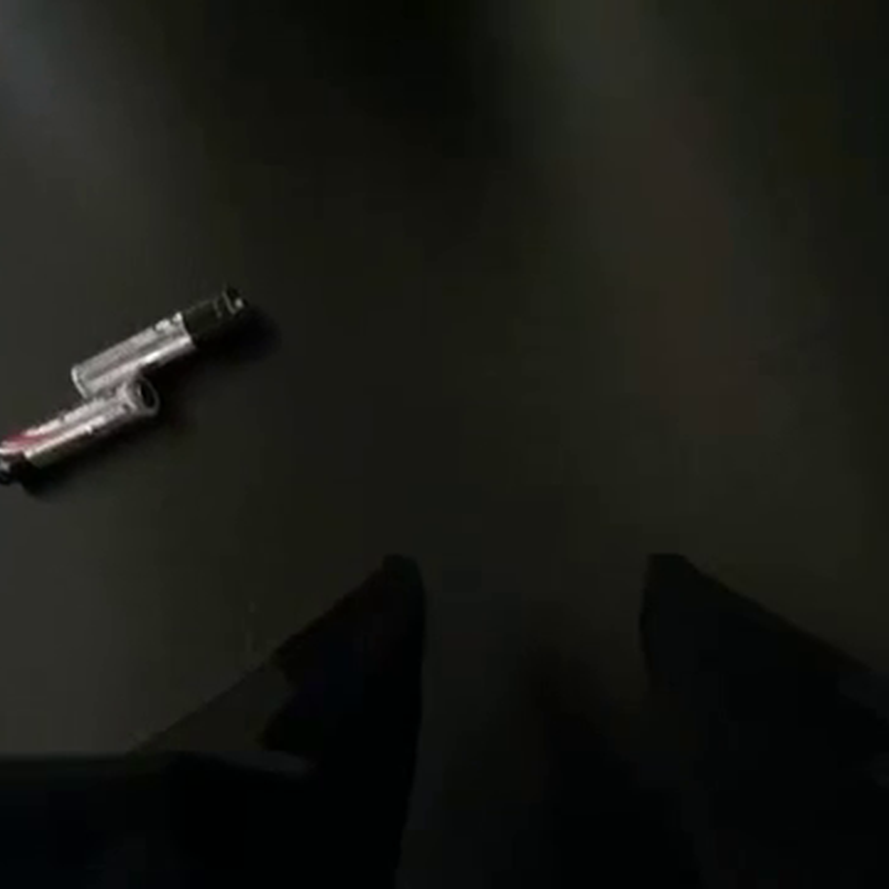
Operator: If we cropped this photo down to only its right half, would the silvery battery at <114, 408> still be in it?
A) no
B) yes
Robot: A) no
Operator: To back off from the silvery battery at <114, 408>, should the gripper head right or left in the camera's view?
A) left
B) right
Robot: B) right
